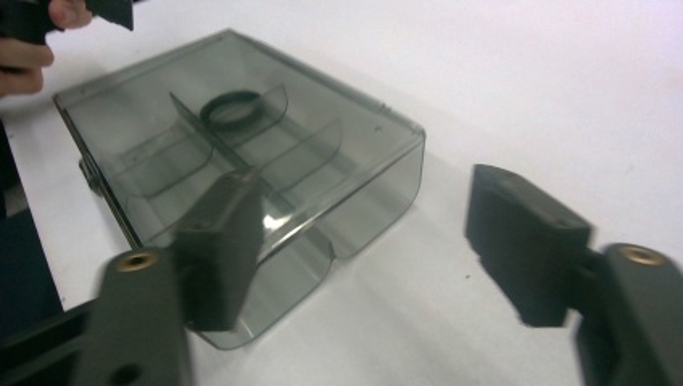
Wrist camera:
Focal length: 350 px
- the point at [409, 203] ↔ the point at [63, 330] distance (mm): 151
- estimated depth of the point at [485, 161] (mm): 203
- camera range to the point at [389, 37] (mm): 317
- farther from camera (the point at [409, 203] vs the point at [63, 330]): point at [409, 203]
